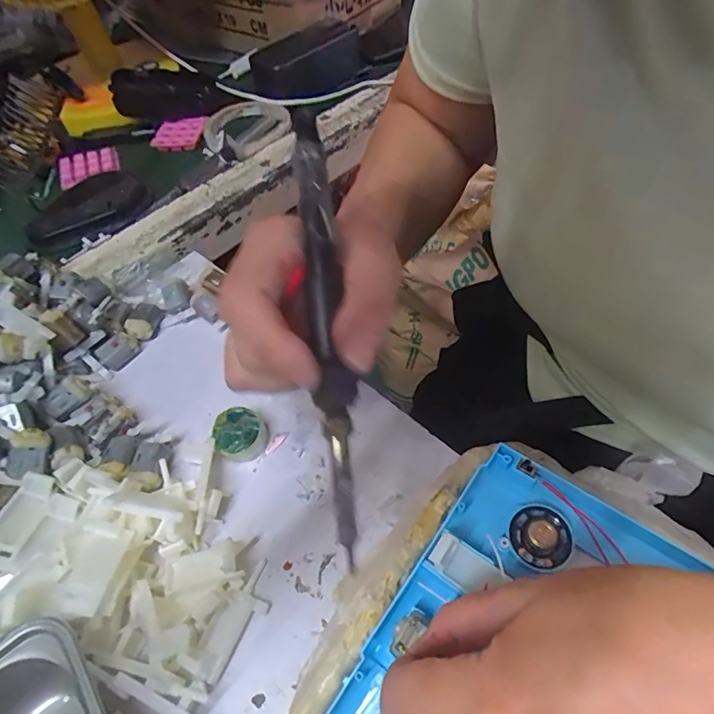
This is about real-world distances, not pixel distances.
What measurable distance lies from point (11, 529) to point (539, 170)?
1.094 ft

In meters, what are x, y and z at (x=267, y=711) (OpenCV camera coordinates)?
(-0.043, 0.171, 0.216)

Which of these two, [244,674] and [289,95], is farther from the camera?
[289,95]

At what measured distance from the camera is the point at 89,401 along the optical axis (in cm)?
30.7

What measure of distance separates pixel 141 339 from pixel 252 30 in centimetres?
46.0

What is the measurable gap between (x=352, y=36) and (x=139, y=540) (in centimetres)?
58.5

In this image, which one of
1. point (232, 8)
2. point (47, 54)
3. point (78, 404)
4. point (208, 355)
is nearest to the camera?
point (78, 404)

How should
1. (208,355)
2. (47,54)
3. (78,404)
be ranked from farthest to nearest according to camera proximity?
1. (47,54)
2. (208,355)
3. (78,404)

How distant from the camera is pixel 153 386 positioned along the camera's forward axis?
1.086ft

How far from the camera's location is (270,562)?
0.834 feet

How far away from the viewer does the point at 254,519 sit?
27.0 cm

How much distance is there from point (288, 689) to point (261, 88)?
571mm

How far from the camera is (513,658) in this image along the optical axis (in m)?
0.12

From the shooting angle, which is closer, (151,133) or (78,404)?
(78,404)

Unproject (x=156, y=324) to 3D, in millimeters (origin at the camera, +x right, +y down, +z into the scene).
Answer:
(-156, -25, 360)

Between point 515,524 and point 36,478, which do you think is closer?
point 515,524

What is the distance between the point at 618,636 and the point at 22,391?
1.075ft

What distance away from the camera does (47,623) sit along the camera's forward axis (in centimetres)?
20.9

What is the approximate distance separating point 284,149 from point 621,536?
0.44m

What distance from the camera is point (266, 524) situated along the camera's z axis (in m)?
0.27

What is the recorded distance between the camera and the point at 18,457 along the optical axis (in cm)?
26.1

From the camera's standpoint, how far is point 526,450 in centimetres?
24.6

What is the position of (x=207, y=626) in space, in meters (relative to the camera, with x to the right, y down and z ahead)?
(-0.078, 0.141, 0.234)
